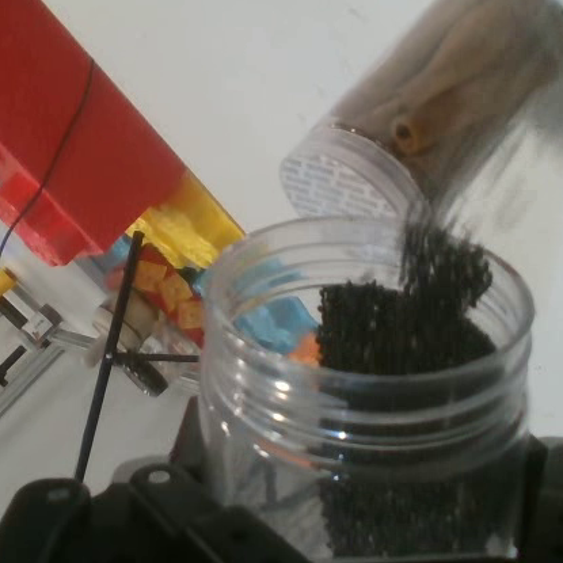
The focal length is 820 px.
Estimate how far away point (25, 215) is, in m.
0.921
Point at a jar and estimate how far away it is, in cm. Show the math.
Location: (415, 130)
Edge pixels: (380, 62), (485, 162)
Apparent size = √((485 − 380)² + (162 − 62)²) = 145 px
Actual size ≈ 5.9 cm
Depth = focal length × actual size ÷ apparent size = 820 × 5.9 ÷ 145 = 33.4 cm
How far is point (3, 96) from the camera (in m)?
0.893
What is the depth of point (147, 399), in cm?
189.6
